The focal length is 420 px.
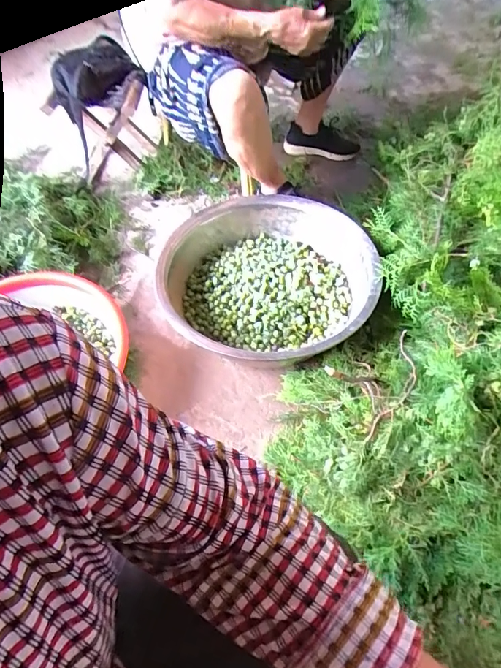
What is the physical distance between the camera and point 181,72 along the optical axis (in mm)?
847

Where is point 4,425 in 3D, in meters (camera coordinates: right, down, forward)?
(-0.116, 0.043, 0.199)

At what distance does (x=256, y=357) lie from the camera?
740 millimetres

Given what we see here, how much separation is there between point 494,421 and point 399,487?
0.191 meters

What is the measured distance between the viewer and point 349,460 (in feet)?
2.429

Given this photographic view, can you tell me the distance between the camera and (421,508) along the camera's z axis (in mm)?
698

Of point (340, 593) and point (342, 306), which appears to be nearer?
point (340, 593)

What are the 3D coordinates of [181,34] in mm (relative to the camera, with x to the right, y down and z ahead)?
(-140, -607, 859)

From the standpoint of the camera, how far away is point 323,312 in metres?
0.917

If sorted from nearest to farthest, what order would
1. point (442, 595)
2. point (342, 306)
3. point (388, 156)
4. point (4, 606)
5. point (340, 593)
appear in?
point (4, 606) → point (340, 593) → point (442, 595) → point (342, 306) → point (388, 156)

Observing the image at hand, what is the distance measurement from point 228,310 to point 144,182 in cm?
53.8

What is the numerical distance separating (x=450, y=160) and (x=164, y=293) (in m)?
0.722

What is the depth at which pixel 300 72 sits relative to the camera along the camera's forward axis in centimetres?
113.1

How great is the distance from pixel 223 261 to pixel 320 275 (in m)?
0.226

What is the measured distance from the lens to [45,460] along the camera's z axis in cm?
21.2

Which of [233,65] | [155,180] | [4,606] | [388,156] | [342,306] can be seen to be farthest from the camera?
[155,180]

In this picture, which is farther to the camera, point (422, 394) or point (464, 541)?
point (422, 394)

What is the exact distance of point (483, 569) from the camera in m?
0.640

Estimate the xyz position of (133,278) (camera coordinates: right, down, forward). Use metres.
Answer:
(-0.287, -0.137, 1.035)

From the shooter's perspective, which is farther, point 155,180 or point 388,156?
point 155,180

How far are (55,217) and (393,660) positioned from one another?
1074mm

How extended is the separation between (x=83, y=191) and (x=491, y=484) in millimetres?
1147

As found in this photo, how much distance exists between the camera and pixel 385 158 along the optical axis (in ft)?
3.596
